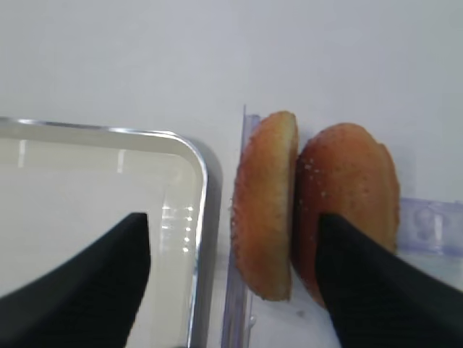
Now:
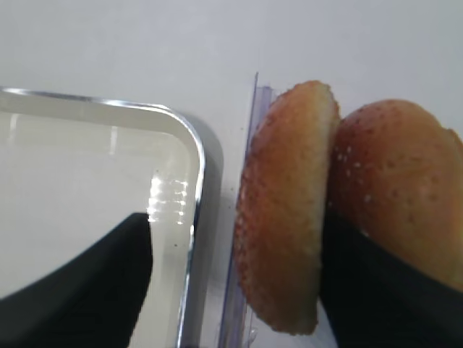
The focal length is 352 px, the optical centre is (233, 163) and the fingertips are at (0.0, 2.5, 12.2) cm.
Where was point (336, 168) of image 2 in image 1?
[303, 174]
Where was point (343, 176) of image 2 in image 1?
[308, 180]
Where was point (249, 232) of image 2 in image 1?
[239, 221]
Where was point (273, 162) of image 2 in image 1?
[252, 169]
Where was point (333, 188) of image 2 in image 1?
[301, 188]
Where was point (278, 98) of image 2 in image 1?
[258, 125]
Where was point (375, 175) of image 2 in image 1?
[327, 177]
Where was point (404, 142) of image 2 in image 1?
[346, 153]
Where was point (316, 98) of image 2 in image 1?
[283, 123]
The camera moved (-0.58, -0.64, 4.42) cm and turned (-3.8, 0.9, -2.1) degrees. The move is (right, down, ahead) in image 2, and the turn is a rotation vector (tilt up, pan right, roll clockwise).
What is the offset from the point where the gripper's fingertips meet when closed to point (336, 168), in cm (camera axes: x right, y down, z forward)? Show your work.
Same point in image 1: (303, 174)
Lens distortion: small
With the camera's turn undone = (303, 174) rotated by (3.8, -0.9, 2.1) degrees = (297, 153)
Disparity in x = 297 - 336 = -39 px
Pixels from centre = 297 - 233 = 64 px
Depth = (focal length * move right - pixels from centre * move ahead) / disparity = (352 * (-0.58) - 64 * 4.42) / (-39) = (-204.16 - 282.88) / (-39) = -487.04 / (-39) = 12.5 cm
Right of the camera = (x - centre x) * depth / focal length = (336 - 233) * 12.5 / 352 = 3.7 cm
Down from the camera = (y - centre y) * depth / focal length = (168 - 163) * 12.5 / 352 = 0.2 cm
From the fingertips = (right, down, depth) - fingertips = (3.7, 0.2, 12.5) - (0.0, 2.5, 12.2) = (3.7, -2.3, 0.3) cm
Would the fingertips close on that exact spot? no
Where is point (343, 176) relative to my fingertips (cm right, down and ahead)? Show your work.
Same point in image 1: (308, 180)
Lens distortion: small
With the camera's turn undone = (308, 180) rotated by (3.8, -0.9, 2.1) degrees = (302, 159)
Disparity in x = 302 - 343 = -41 px
Pixels from centre = 302 - 233 = 69 px
Depth = (focal length * move right - pixels from centre * move ahead) / disparity = (352 * (-0.58) - 69 * 4.42) / (-41) = (-204.16 - 304.98) / (-41) = -509.14 / (-41) = 12.4 cm
Right of the camera = (x - centre x) * depth / focal length = (343 - 233) * 12.4 / 352 = 3.9 cm
Down from the camera = (y - centre y) * depth / focal length = (176 - 163) * 12.4 / 352 = 0.5 cm
From the fingertips = (right, down, depth) - fingertips = (3.9, 0.5, 12.4) - (0.0, 2.5, 12.2) = (3.9, -2.0, 0.2) cm
Would the fingertips close on that exact spot? no
